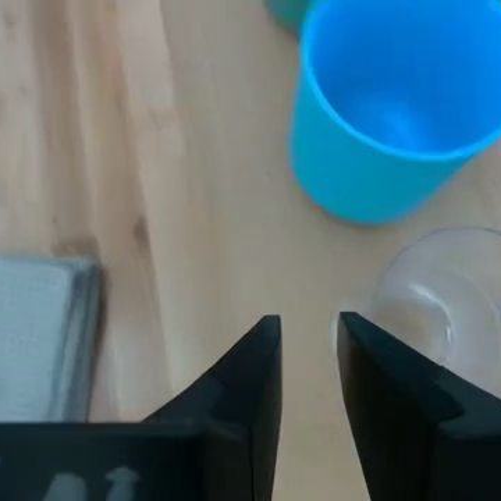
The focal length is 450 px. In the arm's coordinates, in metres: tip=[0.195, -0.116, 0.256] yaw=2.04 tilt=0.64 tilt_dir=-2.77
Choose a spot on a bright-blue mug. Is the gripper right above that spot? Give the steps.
Bright-blue mug: at (393, 49)
Where the gripper would land: (255, 370)
Error right in the picture ≈ 0.052 m
Error up in the picture ≈ 0.135 m
Picture right, in the arm's axes = (cos(yaw), sin(yaw)) = (cos(2.04), sin(2.04)) = (-0.452, 0.892)
Picture up, in the arm's axes = (-sin(yaw), cos(yaw)) = (-0.892, -0.452)
Move = error right × picture right + error up × picture up = 0.052 × (-0.452, 0.892) + 0.135 × (-0.892, -0.452) = (-0.144, -0.015) m
Target = tip + move = (0.195, -0.116) + (-0.144, -0.015) = (0.051, -0.131) m
Length of the move = √((-0.144)² + (-0.015)²) = 0.145 m
Lined up (within 0.02 m)? 0.145 ≥ 0.02, so no
